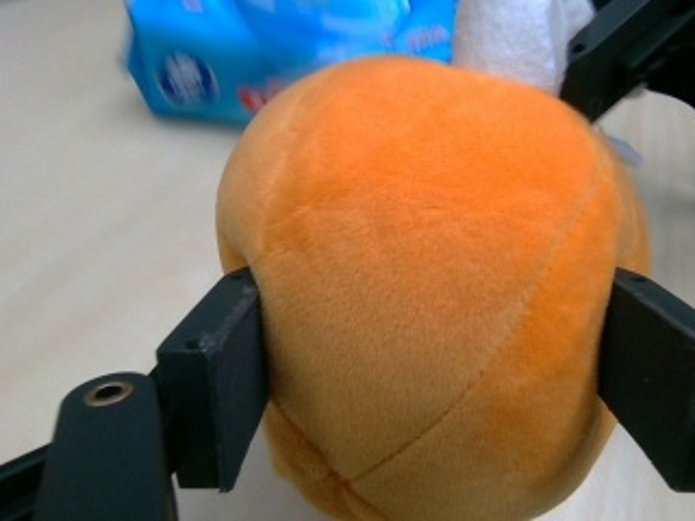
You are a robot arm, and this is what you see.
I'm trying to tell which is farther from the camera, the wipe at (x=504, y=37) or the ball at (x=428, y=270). wipe
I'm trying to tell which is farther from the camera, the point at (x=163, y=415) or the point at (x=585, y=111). point at (x=585, y=111)
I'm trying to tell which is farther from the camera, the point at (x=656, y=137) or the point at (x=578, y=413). point at (x=656, y=137)
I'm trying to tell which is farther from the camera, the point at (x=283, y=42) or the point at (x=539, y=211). point at (x=283, y=42)
